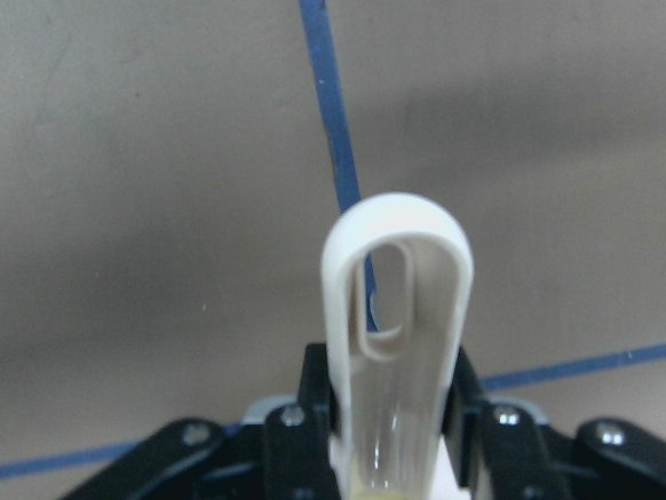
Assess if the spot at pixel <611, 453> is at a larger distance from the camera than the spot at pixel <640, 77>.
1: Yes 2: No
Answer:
2
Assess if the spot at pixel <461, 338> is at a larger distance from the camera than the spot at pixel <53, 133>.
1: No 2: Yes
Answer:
2
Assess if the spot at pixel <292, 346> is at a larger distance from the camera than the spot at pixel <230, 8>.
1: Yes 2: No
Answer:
1
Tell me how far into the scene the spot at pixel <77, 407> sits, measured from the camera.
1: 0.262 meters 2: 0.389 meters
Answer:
1
